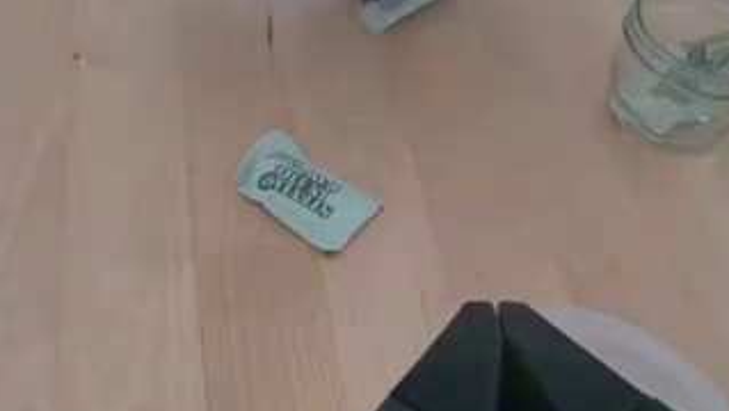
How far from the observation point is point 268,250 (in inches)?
11.40

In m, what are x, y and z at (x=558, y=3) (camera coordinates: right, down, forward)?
(0.106, -0.110, 0.397)

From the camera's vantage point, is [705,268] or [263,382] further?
[705,268]

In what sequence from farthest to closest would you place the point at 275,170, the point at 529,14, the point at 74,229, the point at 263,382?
the point at 529,14, the point at 275,170, the point at 74,229, the point at 263,382

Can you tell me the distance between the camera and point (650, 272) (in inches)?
11.61

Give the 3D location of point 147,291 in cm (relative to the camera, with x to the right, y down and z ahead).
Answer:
(-7.9, 3.1, 27.5)

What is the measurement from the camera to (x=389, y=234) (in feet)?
0.98

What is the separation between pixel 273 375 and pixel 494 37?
210 millimetres

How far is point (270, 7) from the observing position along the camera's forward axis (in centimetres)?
37.6

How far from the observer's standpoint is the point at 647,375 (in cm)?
21.5

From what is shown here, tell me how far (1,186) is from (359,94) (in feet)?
0.50

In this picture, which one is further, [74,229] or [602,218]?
[602,218]

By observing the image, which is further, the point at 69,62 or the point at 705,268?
the point at 69,62

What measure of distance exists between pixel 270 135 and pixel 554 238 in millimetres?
128

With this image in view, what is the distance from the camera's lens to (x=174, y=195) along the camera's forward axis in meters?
0.30

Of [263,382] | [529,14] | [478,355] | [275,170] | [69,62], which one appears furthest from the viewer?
[529,14]

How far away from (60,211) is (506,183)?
0.592 ft

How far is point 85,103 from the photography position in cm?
32.9

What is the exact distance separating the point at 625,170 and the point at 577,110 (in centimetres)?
4.0

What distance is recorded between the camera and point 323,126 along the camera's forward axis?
0.33 metres

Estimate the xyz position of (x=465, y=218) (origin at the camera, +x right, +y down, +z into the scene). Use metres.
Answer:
(0.042, 0.005, 0.305)

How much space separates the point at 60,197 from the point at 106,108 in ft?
0.16

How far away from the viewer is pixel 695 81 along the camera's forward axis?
31.0cm
